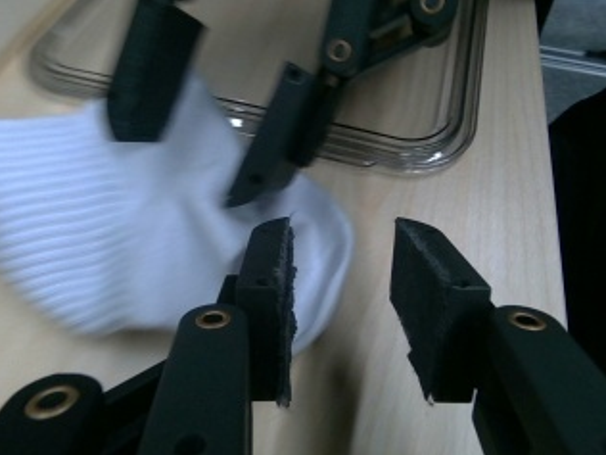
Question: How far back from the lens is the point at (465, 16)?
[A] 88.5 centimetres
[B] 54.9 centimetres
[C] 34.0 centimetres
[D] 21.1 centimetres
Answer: [D]

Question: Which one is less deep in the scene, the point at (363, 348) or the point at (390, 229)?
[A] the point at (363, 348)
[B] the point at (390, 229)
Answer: [A]

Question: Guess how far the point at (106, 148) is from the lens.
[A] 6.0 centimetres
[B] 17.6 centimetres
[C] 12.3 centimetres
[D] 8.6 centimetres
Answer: [C]

